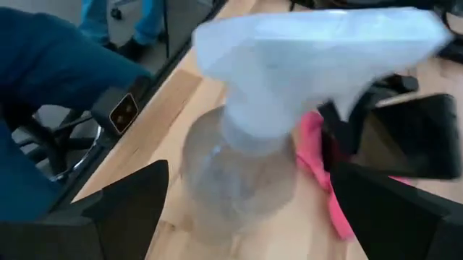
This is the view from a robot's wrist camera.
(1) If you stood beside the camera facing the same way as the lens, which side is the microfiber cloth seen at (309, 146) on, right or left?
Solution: right
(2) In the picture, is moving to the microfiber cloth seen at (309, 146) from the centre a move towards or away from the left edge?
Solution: away from
